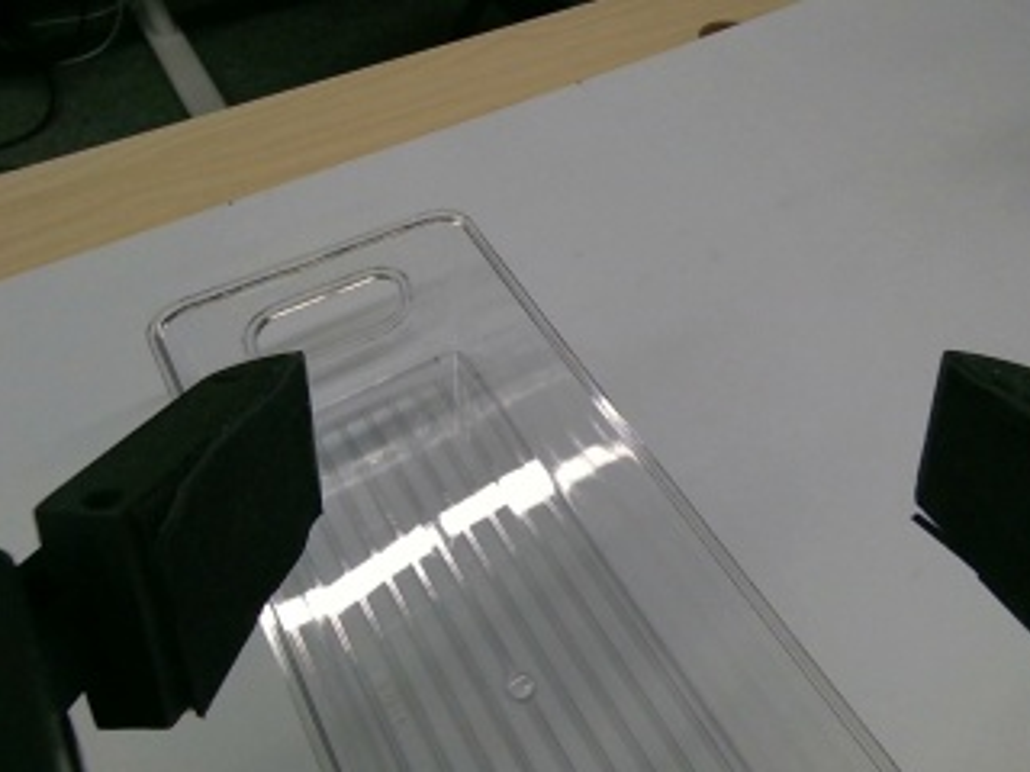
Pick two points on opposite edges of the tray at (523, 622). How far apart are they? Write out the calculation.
Real size ≈ 14.3 cm
Edge pixels: (304, 714), (644, 449)
Apparent size = √((644 - 304)² + (714 - 449)²) = 431 px
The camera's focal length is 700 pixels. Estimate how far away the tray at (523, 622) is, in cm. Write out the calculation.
Distance = focal length × real size / apparent size = 700 × 14.3 / 431 = 23.2 cm
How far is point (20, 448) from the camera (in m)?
0.25
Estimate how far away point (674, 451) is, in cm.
27.0
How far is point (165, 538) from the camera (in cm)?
6.1
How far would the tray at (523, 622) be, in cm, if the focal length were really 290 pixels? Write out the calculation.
Distance = focal length × real size / apparent size = 290 × 14.3 / 431 = 9.6 cm
